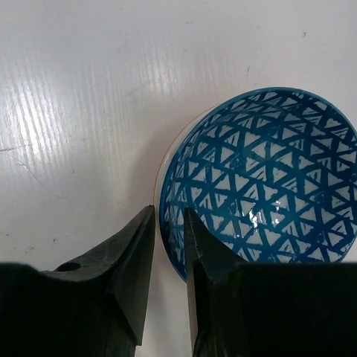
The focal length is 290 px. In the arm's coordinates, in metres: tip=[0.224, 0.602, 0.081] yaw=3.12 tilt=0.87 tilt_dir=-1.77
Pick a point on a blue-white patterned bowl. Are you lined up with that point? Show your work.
Blue-white patterned bowl: at (265, 179)
Going straight down, the gripper lands at: (165, 211)
Gap right in the picture ≈ 0.079 m
Gap up in the picture ≈ 0.016 m
Picture right, in the arm's axes = (cos(yaw), sin(yaw)) = (cos(3.12), sin(3.12)) = (-1.000, 0.022)
Picture up, in the arm's axes = (-sin(yaw), cos(yaw)) = (-0.022, -1.000)
Move = gap right × picture right + gap up × picture up = 0.079 × (-1.000, 0.022) + 0.016 × (-0.022, -1.000) = (-0.079, -0.014) m
Target = tip + move = (0.224, 0.602) + (-0.079, -0.014) = (0.145, 0.588) m
Distance to move = √((-0.079)² + (-0.014)²) = 0.080 m
Lined up (within 0.02 m)? 0.080 ≥ 0.02, so no
